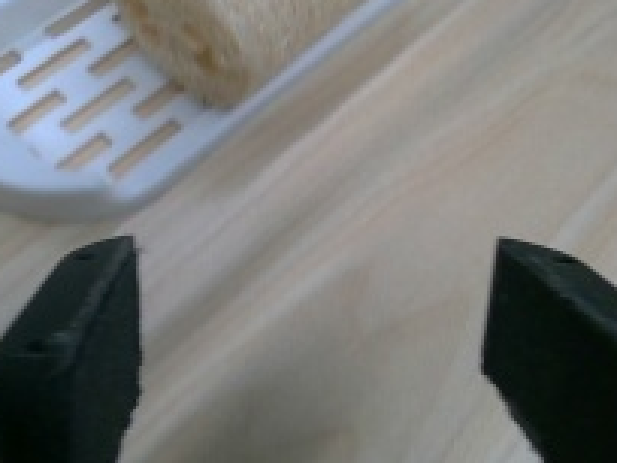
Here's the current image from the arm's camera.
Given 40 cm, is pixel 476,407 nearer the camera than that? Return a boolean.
true

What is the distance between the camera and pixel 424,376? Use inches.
I'd say 5.9 in.

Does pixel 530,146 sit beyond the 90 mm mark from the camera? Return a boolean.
true

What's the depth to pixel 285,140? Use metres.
The depth is 0.171 m.

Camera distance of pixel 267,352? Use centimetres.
It's 14.6 cm away.

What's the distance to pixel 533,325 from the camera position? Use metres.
Pixel 533,325 sits about 0.091 m away.

